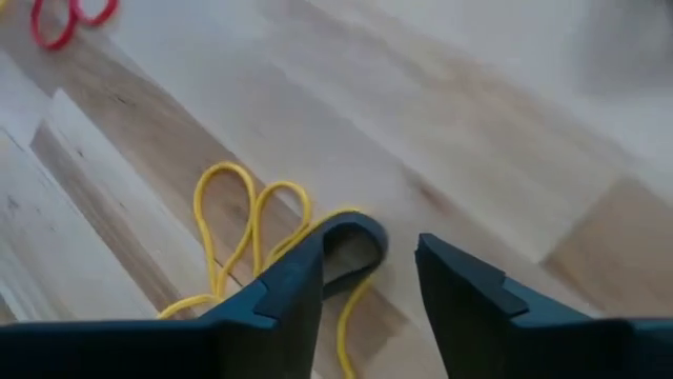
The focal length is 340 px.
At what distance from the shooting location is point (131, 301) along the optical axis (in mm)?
175

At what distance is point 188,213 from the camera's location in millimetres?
163

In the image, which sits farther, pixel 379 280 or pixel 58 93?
pixel 58 93

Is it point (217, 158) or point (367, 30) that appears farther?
point (217, 158)

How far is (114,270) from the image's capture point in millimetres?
180

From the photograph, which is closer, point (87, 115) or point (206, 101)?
point (206, 101)

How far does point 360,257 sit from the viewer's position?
5.21 inches

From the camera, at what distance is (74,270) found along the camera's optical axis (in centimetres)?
19.1

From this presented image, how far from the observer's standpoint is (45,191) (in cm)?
20.2

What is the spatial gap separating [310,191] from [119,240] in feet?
0.377

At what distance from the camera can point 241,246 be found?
5.93 inches

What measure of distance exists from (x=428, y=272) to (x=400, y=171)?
4.6 cm

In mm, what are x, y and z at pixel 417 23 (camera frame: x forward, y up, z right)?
(127, 62, 28)

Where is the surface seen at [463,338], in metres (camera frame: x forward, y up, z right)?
(0.074, -0.032, 0.026)

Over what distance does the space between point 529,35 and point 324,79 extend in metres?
0.075

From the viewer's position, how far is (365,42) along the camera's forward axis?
13.4 cm

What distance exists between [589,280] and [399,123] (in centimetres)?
8.1
